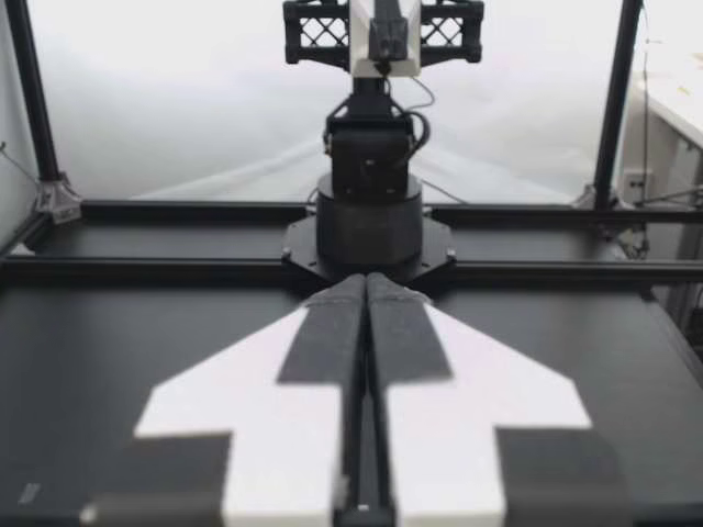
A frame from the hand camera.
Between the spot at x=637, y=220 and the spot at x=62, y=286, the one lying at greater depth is the spot at x=637, y=220.
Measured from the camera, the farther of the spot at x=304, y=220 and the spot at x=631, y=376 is the spot at x=304, y=220.
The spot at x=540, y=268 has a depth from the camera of 0.77 m.
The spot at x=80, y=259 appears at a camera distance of 0.79 m.
